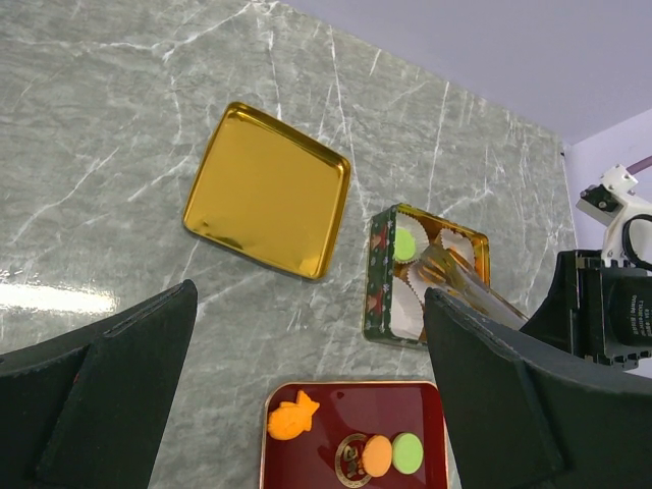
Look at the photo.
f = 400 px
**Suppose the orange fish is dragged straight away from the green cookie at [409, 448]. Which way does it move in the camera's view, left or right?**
Left.

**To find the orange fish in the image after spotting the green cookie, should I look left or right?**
Left.

